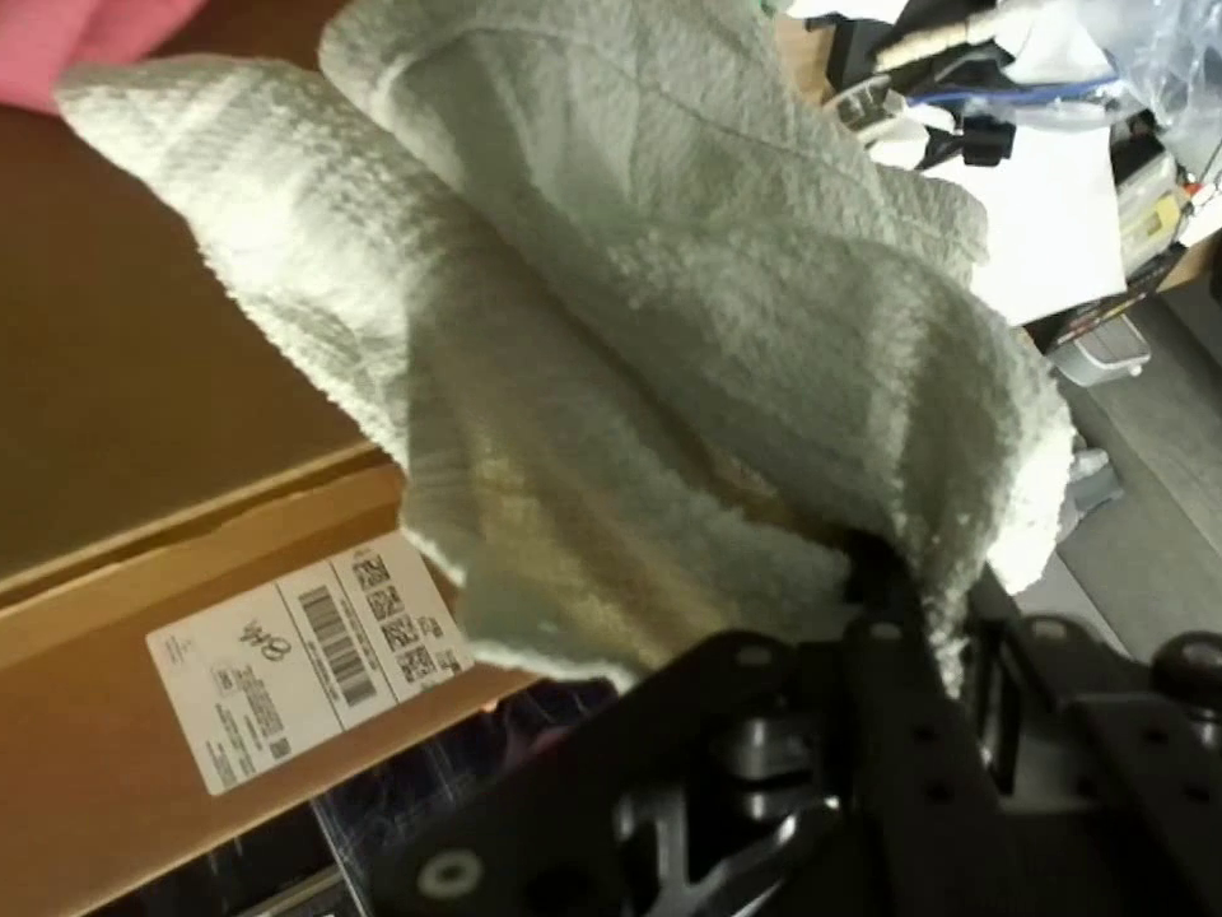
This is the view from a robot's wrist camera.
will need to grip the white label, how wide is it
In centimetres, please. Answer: 9.9
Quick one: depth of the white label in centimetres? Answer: 53.3
